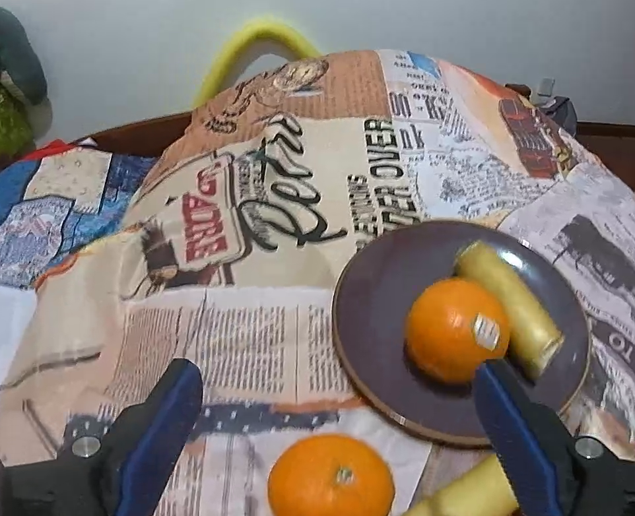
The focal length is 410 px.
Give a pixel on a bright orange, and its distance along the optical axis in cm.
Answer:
(452,330), 22.1 cm

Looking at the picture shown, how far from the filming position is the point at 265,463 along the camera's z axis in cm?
20.8

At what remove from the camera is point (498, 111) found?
0.583m

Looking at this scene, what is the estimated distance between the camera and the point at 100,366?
0.941 feet

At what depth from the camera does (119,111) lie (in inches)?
54.51

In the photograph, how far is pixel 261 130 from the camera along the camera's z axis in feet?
1.724

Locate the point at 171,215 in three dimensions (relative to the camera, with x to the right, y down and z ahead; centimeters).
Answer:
(-14.2, -4.1, 37.4)

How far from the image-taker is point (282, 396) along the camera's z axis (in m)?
0.242

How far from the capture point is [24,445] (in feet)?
0.712

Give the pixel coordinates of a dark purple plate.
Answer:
(371,306)

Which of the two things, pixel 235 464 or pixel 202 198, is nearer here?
pixel 235 464

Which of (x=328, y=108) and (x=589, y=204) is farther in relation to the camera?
(x=328, y=108)

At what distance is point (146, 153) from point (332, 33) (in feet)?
2.807

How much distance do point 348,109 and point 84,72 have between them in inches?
49.60

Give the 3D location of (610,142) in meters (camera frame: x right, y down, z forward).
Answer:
(1.579, -0.634, 1.718)

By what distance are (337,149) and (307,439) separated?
15.58 inches

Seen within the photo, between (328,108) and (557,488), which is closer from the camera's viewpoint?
(557,488)

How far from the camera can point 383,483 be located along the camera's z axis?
0.173 metres

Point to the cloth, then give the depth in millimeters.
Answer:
(273, 239), 361 millimeters

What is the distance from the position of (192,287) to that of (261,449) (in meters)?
0.143
